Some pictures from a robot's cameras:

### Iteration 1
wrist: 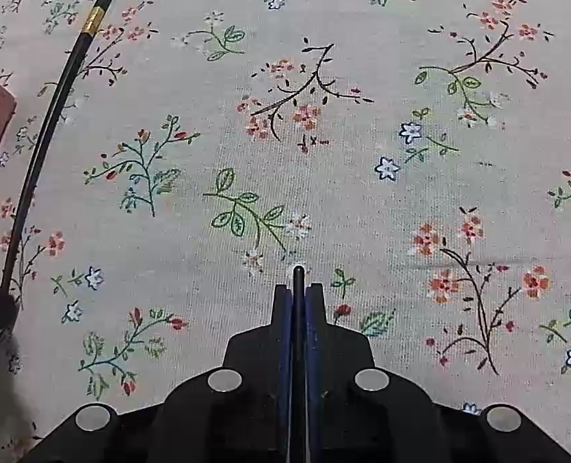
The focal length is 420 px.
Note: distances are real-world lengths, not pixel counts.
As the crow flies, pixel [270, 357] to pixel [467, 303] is 0.079 m.
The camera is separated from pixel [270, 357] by 0.092 m.

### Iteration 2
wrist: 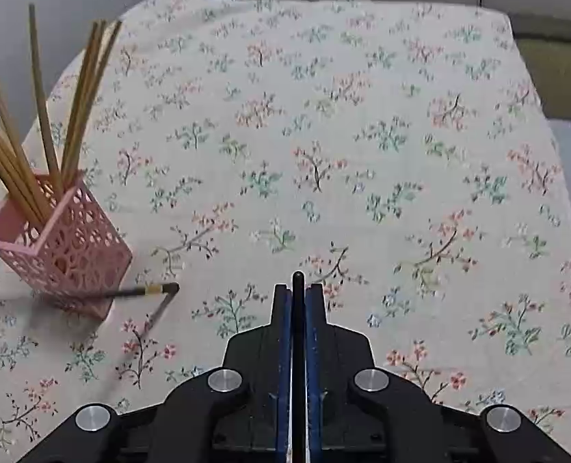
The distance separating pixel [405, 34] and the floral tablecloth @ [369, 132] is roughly 0.188 m.
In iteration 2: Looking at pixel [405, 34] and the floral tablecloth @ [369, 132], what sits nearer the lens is the floral tablecloth @ [369, 132].

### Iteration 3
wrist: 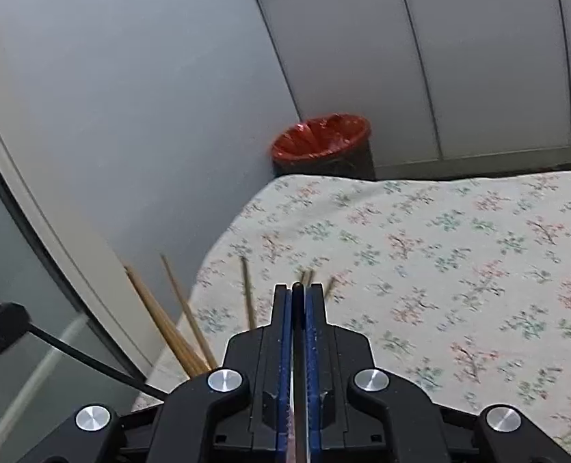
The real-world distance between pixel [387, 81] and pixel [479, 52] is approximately 0.264 m.

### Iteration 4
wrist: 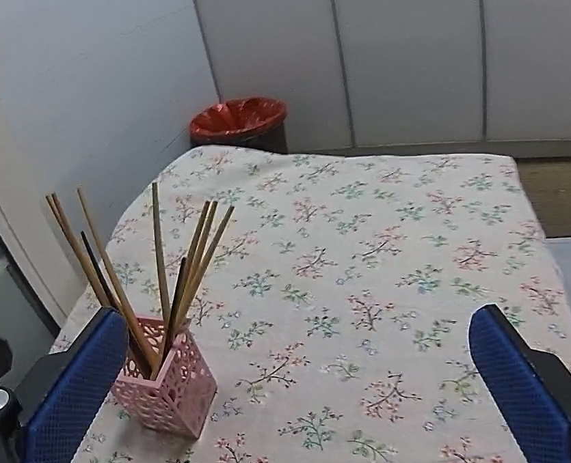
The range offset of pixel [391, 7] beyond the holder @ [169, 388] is 0.634 m.
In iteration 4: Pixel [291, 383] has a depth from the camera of 0.397 m.
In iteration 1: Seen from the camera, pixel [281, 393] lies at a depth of 0.081 m.
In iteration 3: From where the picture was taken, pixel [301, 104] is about 1.204 m away.
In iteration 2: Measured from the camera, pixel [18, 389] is 0.285 m away.
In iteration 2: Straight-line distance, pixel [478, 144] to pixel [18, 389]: 0.460 m.
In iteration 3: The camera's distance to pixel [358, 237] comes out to 0.613 m.
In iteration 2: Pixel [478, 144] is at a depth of 0.352 m.
